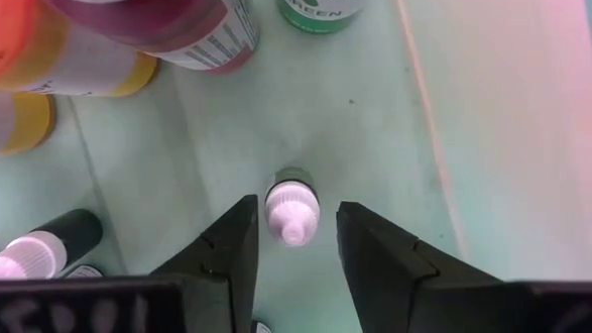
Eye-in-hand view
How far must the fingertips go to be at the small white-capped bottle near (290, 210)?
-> 0.6 inches.
